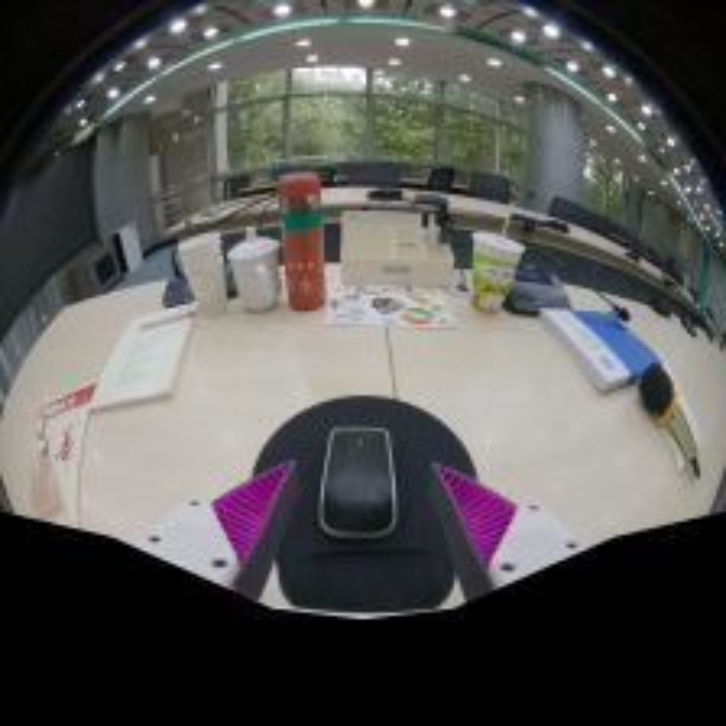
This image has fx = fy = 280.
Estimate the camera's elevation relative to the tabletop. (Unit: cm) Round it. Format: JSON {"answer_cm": 24}
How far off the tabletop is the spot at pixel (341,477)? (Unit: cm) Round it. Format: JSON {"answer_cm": 2}
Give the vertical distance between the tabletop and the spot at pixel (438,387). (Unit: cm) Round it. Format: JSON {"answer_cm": 0}
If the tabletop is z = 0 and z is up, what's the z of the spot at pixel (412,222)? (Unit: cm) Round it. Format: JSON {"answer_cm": 11}
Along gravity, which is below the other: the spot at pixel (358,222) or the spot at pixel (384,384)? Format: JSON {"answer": "spot at pixel (384,384)"}
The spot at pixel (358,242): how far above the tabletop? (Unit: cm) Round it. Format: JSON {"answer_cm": 7}
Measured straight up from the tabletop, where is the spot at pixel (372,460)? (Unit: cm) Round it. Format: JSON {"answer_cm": 2}
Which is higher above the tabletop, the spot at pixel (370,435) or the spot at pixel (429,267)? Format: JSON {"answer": "spot at pixel (429,267)"}
